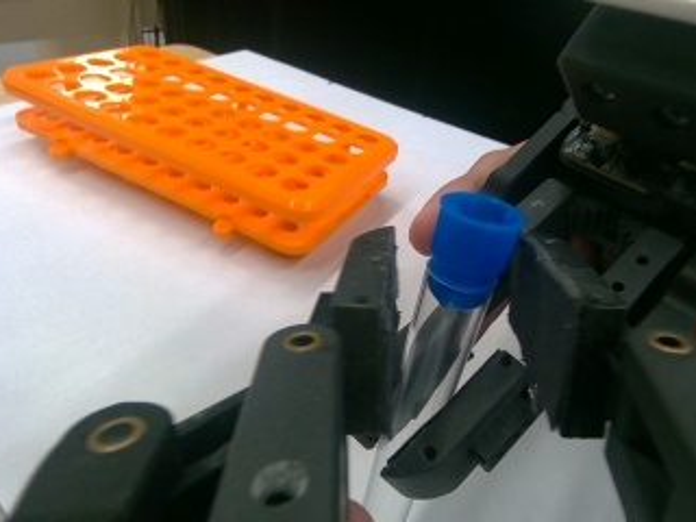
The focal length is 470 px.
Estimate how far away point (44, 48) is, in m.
1.416
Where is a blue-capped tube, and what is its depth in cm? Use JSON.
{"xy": [479, 225], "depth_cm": 9.5}
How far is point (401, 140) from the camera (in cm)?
46.1
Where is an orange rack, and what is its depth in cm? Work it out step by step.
Location: (270, 166)
Endpoints: (7, 71), (360, 207)
Size in pixels = sqrt((360 - 7)**2 + (207 - 71)**2) = 378 px
Real size ~ 24.7 cm
Depth = focal length * real size / size in pixels = 470 * 24.7 / 378 = 30.7 cm
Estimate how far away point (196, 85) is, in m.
0.354
